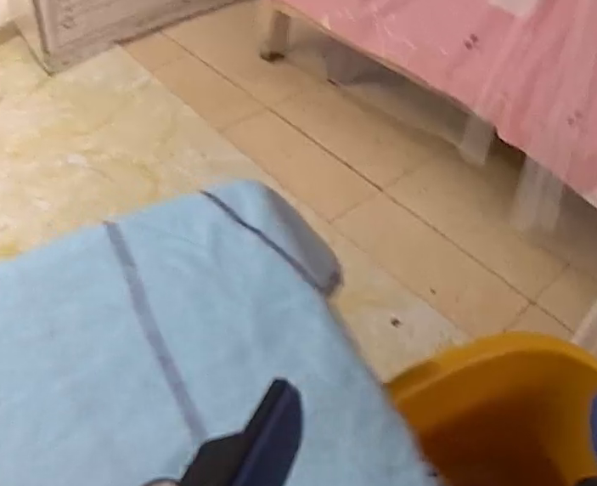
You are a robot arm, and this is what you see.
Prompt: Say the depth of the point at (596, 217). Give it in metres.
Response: 1.3 m

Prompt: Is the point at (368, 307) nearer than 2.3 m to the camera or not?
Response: yep

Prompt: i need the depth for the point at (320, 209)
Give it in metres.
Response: 1.3 m

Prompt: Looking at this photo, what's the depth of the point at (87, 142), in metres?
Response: 1.6 m

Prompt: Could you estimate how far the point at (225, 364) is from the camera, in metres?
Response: 0.2 m

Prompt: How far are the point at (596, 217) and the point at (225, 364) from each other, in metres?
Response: 1.4 m

